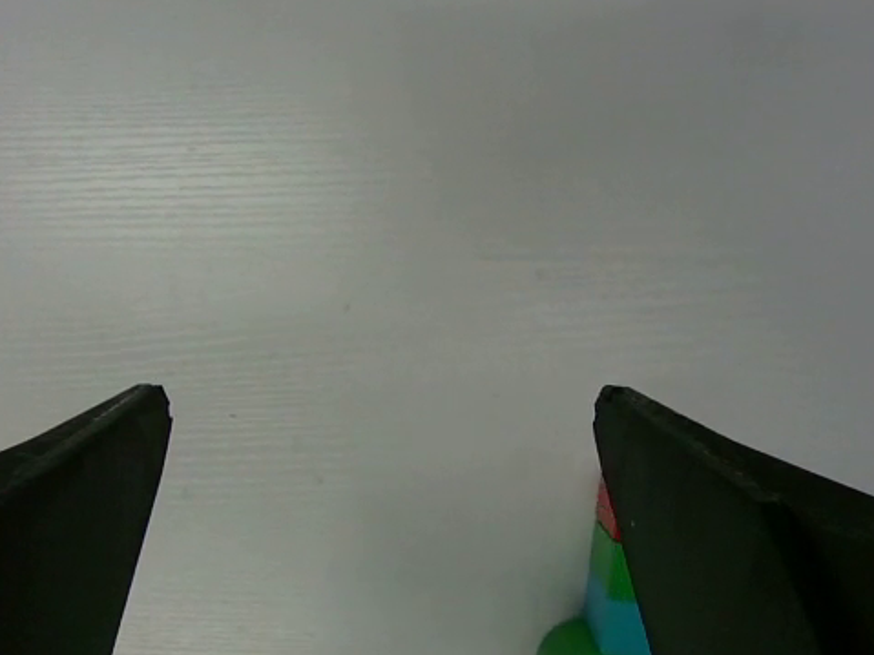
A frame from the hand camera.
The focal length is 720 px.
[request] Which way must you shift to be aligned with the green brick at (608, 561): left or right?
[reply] right
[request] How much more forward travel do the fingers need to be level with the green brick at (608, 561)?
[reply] 1.3 cm
